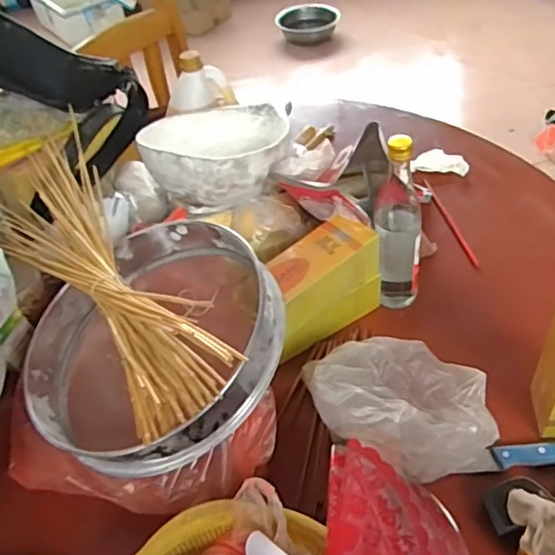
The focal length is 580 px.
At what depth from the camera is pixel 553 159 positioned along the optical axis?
2.110 m

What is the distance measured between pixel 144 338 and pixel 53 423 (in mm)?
162

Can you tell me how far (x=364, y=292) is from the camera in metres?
0.815

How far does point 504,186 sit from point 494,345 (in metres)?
0.331

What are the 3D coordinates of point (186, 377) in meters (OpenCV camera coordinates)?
(-0.093, 0.104, 0.609)

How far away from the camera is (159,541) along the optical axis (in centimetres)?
56.9

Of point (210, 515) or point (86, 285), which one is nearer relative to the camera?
point (210, 515)

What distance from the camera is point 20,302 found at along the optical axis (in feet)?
2.813

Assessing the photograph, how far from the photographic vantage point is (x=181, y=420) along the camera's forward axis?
0.585m

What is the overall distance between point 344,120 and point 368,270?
504mm

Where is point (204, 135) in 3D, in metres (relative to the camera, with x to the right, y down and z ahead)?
(-0.114, -0.227, 0.953)

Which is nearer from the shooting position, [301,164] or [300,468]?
[300,468]

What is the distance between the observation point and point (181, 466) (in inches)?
25.11

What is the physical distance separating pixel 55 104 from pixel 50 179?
0.166m

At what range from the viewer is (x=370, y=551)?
49.9cm

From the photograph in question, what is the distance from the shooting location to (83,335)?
0.790 m

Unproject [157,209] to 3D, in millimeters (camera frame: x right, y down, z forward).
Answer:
(-198, -112, 998)

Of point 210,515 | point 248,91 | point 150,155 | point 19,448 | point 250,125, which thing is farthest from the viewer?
point 248,91

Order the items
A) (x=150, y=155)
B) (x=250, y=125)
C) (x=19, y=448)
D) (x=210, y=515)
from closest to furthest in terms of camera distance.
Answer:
(x=210, y=515) < (x=19, y=448) < (x=150, y=155) < (x=250, y=125)

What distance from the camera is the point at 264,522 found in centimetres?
55.4

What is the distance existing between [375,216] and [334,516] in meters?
0.394

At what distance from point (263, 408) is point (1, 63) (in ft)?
2.380

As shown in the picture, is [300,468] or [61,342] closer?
[300,468]
